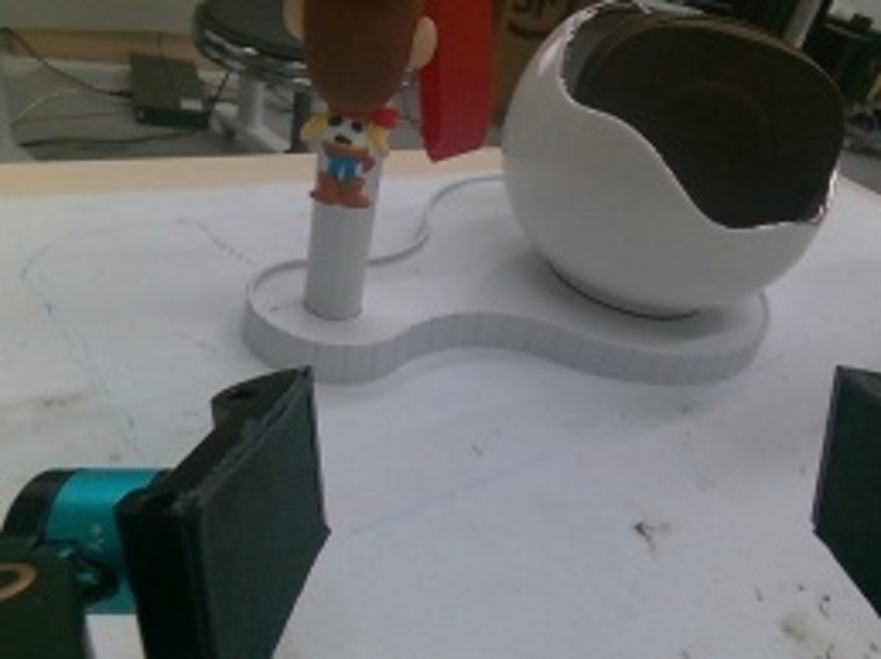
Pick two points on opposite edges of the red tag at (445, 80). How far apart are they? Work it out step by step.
Real size ≈ 2.1 cm
Edges: (421, 80), (490, 80)
Size in the image = 490 - 421 = 69 px
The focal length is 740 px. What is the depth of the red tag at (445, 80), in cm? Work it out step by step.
Distance = focal length · real size / size in the image = 740 · 2.1 / 69 = 22.5 cm
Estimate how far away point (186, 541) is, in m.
0.067
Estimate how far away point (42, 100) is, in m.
1.838
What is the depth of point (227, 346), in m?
0.249
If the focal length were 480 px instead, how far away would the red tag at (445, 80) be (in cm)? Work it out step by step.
Distance = focal length · real size / size in the image = 480 · 2.1 / 69 = 14.6 cm
